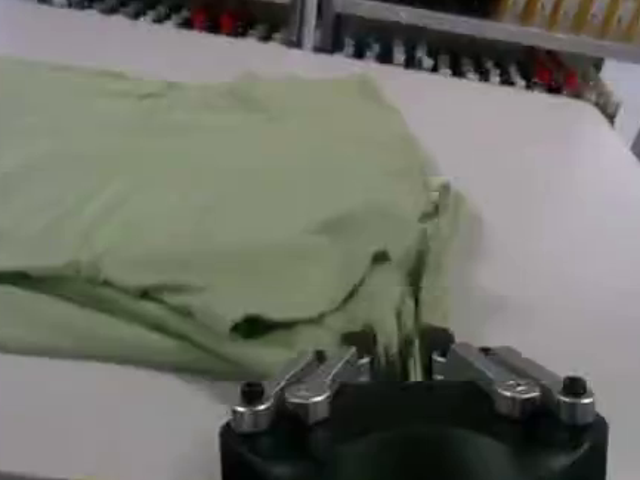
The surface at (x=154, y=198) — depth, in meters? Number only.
0.35
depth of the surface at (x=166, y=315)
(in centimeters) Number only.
26
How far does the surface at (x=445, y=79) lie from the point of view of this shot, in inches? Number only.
26
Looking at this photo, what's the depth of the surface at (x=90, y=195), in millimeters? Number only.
351
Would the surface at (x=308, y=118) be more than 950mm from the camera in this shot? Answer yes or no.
No
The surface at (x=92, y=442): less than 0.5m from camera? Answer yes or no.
Yes
